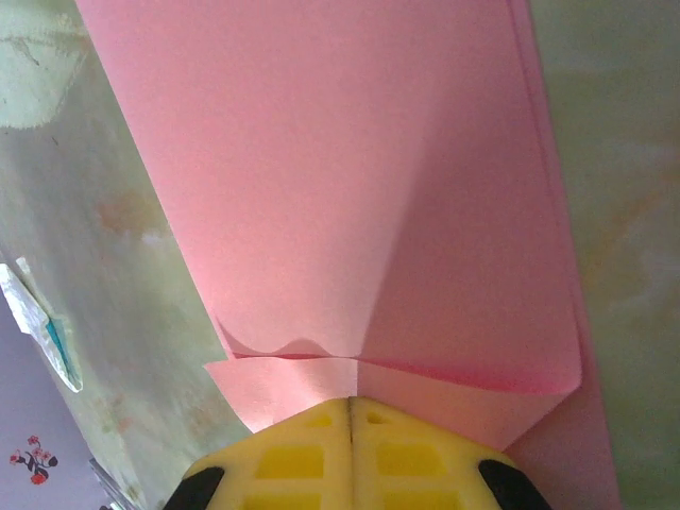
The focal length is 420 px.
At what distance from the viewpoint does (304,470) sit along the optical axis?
0.238ft

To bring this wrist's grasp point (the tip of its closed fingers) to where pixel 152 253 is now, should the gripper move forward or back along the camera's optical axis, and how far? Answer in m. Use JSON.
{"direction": "forward", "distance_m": 0.048}

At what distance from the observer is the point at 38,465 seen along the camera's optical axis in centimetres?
58.8

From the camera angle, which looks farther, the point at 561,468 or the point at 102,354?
the point at 102,354

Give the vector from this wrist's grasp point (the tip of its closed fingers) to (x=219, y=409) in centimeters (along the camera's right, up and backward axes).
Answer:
(-4.8, -2.1, -6.2)

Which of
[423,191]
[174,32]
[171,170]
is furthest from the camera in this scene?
[171,170]

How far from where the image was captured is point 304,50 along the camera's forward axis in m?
0.065

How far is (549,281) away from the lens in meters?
0.053

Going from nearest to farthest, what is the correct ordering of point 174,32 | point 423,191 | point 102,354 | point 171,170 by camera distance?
1. point 423,191
2. point 174,32
3. point 171,170
4. point 102,354

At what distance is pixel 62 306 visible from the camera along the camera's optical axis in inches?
11.68

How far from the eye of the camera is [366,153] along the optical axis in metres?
0.065

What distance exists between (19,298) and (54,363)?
74 millimetres

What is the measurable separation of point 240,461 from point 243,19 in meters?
0.074

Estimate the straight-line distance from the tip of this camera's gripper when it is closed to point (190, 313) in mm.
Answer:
72

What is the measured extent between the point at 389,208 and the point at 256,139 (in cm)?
3.2

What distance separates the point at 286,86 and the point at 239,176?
1.01 inches

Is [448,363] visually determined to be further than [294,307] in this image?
No

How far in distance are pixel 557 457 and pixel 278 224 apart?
0.210 feet

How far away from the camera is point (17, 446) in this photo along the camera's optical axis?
574 mm

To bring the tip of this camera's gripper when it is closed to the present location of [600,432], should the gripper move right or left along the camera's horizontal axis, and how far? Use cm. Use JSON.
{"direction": "right", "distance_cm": 3.4}

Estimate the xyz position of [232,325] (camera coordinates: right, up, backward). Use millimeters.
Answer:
(-32, -20, -120)

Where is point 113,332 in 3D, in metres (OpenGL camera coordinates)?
(-0.124, -0.041, -0.222)

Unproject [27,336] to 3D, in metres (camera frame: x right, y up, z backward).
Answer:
(-0.458, -0.117, -0.593)

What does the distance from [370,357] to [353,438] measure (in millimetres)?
16

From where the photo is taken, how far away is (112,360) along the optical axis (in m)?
0.251

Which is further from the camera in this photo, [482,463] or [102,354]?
[102,354]

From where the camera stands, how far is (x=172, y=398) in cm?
19.2
